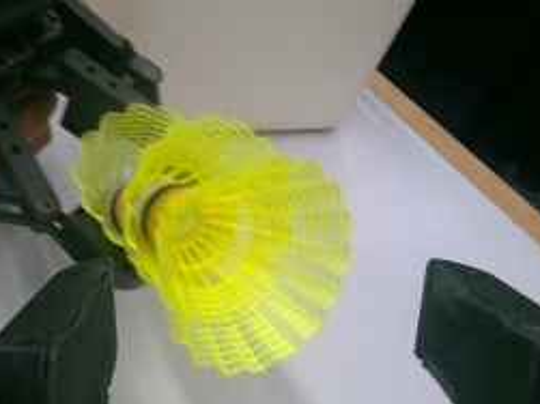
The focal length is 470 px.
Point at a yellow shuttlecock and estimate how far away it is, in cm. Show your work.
Location: (222, 213)
Endpoints: (152, 108), (306, 339)
Apparent size = sqrt((306 - 152)**2 + (339 - 108)**2) = 278 px
Actual size ~ 10.6 cm
Distance = focal length * actual size / apparent size = 470 * 10.6 / 278 = 17.9 cm
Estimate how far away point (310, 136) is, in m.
0.420
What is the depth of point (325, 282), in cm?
16.1
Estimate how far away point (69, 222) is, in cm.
17.6
